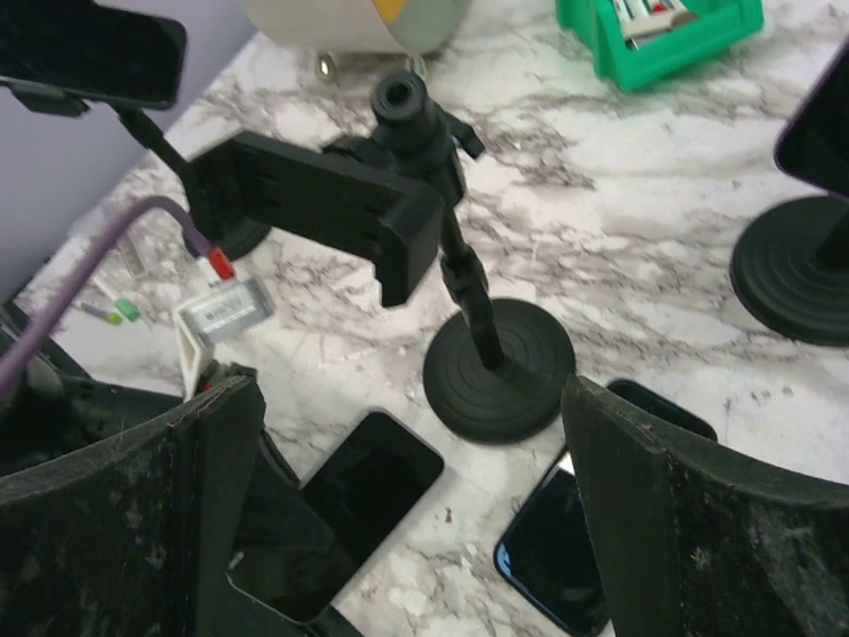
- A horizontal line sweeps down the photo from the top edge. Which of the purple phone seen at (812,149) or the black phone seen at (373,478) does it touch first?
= the purple phone
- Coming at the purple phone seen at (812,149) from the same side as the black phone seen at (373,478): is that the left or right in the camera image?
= left
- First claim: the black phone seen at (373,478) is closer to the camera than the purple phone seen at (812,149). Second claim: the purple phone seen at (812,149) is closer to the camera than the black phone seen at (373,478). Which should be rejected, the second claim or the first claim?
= the first claim
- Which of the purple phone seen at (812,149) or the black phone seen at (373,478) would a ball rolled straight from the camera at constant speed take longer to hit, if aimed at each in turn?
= the black phone
